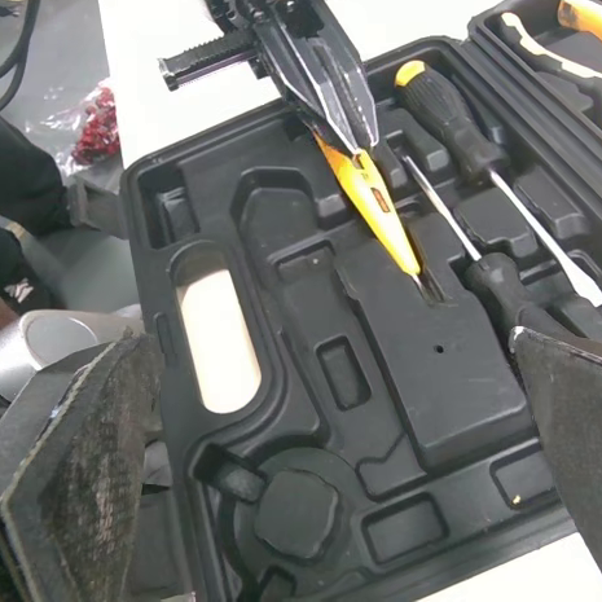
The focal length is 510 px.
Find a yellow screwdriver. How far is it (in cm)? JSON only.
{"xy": [387, 224], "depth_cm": 21.4}
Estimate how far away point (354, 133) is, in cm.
21.1
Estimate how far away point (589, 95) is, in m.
0.22
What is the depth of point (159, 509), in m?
0.16
